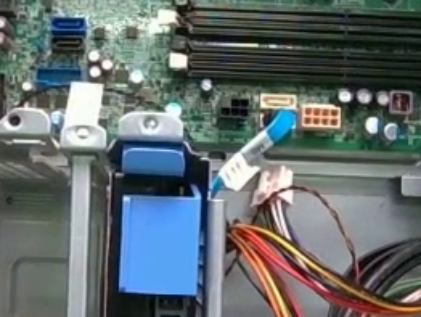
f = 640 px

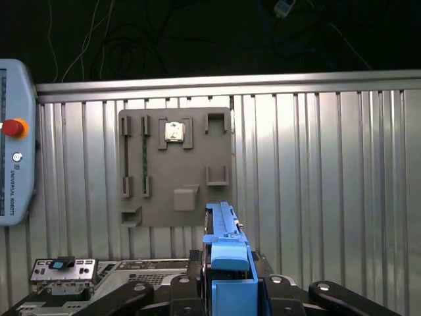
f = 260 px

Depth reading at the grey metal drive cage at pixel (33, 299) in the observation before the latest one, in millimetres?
Around 309 millimeters.
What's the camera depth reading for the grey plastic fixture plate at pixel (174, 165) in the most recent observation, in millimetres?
It's about 478 millimeters away.
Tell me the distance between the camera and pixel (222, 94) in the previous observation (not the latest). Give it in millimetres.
314 millimeters.
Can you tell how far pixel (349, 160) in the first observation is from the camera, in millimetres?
Approximately 328 millimeters.
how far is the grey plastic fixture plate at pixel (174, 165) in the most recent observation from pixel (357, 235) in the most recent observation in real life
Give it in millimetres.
368 millimeters
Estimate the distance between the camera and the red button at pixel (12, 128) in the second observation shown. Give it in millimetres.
Around 435 millimeters.
